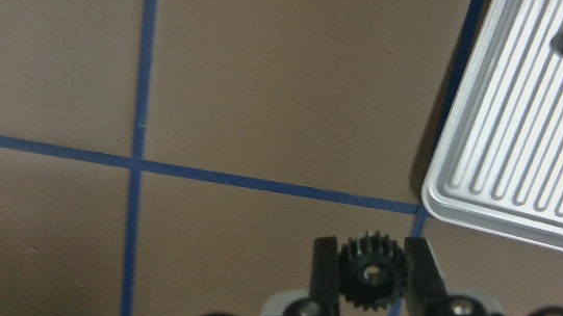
Edge to edge, how wide is the small black bearing gear at x=373, y=269?
1.8 centimeters
